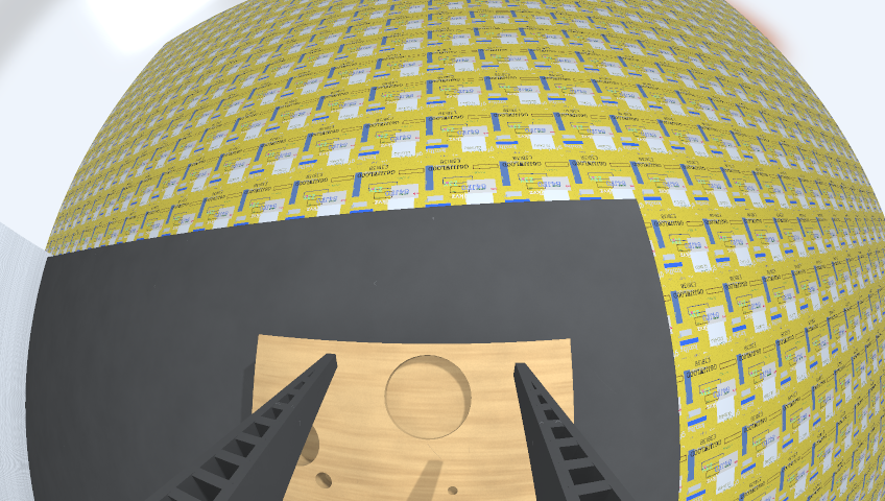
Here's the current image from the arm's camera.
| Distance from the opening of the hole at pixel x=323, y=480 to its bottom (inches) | 0.6 |
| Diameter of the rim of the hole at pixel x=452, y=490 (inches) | 0.2 |
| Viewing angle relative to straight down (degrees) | 24 |
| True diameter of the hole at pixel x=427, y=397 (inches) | 2.1 |
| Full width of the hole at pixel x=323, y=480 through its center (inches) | 0.5 |
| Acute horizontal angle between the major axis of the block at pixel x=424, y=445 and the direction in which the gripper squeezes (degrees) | 2 |
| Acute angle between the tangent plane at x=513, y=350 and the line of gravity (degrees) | 90 |
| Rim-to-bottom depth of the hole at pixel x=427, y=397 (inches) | 0.2 |
